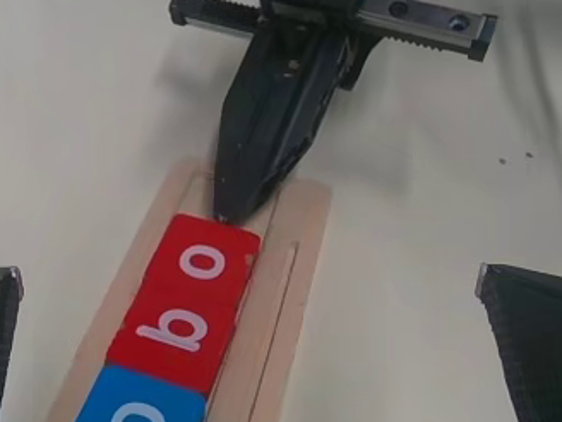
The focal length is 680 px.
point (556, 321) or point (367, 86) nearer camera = point (556, 321)
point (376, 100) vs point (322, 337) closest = point (322, 337)
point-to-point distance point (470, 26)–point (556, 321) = 15.0 centimetres
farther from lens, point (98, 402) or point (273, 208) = point (273, 208)
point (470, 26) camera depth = 21.8 centimetres
